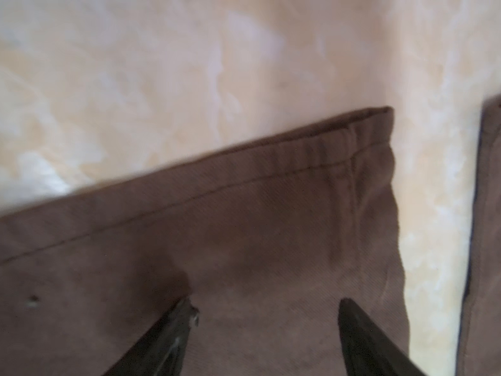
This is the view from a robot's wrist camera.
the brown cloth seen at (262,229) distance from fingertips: 1.3 in
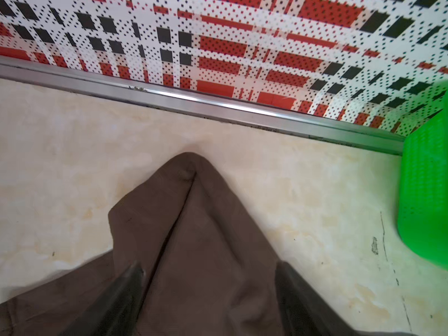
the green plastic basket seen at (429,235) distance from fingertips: 12.3 in
